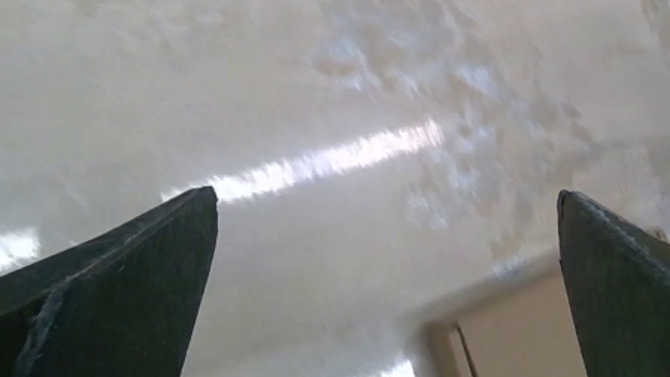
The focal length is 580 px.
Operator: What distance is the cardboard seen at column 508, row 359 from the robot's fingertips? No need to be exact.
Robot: 5 inches
